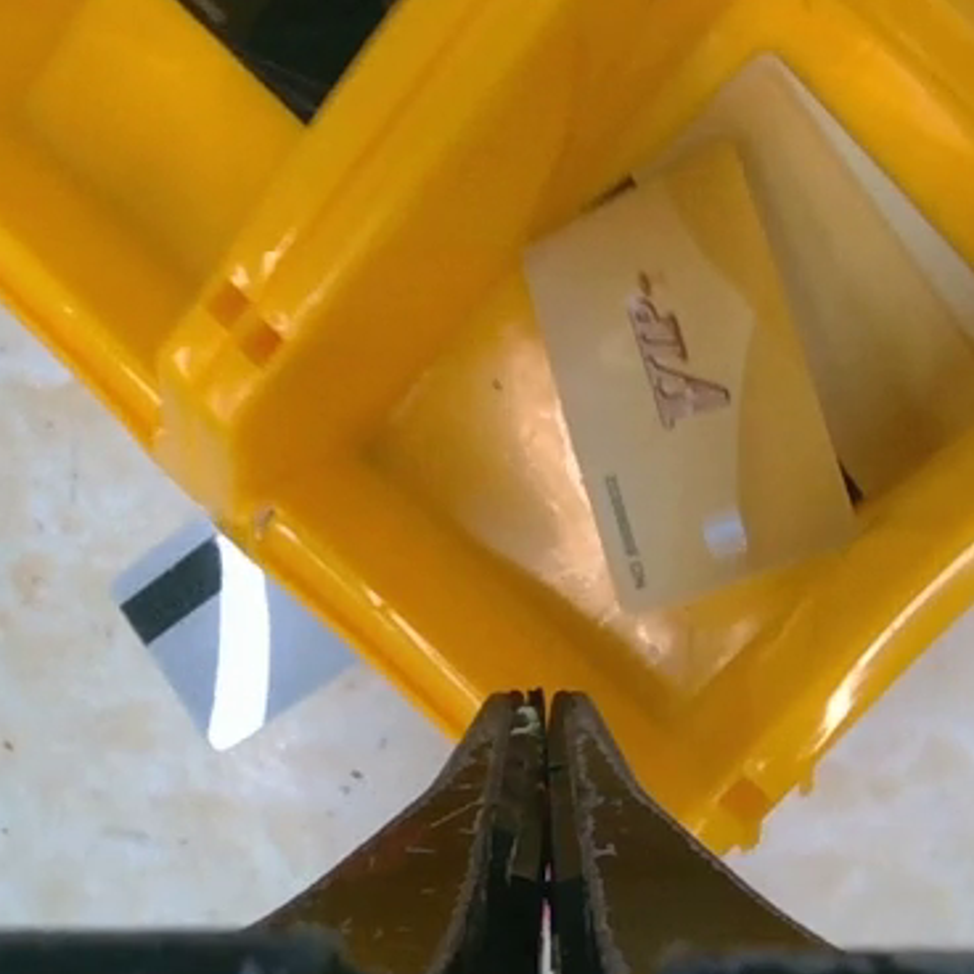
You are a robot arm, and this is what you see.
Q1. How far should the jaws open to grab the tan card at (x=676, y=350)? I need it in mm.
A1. Maybe 52 millimetres.

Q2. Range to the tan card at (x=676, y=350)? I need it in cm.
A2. Around 23.8 centimetres.

